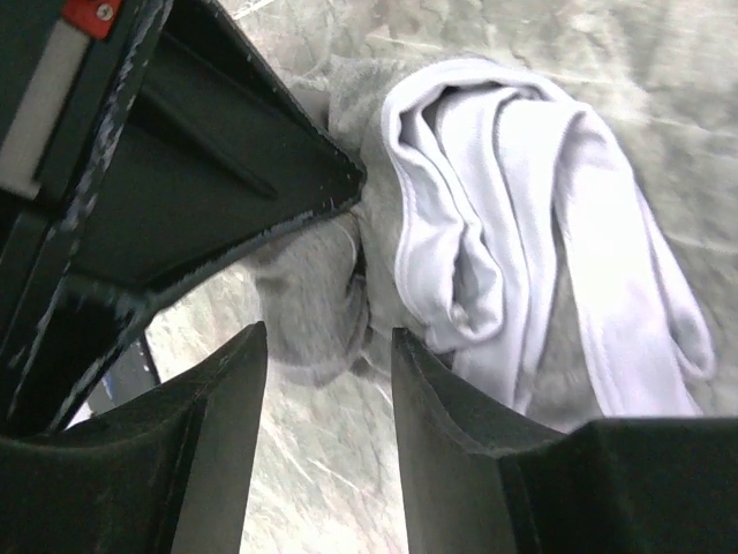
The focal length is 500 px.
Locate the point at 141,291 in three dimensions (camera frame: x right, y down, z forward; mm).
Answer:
(-48, 3, 102)

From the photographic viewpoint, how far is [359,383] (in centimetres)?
20.0

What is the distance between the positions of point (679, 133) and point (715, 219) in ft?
0.068

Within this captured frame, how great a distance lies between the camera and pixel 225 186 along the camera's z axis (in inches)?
4.61

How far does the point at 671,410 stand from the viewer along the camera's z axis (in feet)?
0.403

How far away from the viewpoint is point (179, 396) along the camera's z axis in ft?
0.295

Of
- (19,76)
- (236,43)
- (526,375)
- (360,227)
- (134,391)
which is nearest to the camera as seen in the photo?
(19,76)

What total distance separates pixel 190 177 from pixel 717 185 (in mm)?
116

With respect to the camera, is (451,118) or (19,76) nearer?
(19,76)

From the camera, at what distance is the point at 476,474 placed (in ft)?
0.164

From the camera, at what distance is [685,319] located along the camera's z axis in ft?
0.398

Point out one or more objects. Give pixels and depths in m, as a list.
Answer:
- white elastic waistband (494, 196): 0.121 m

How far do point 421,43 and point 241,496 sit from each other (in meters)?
0.125

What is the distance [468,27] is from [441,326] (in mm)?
78

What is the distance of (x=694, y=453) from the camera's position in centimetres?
3.3

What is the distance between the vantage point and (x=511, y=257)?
124mm

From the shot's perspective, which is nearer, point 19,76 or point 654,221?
point 19,76

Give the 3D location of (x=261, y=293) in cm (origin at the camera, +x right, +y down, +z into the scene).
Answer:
(-3.4, 0.5, 15.4)
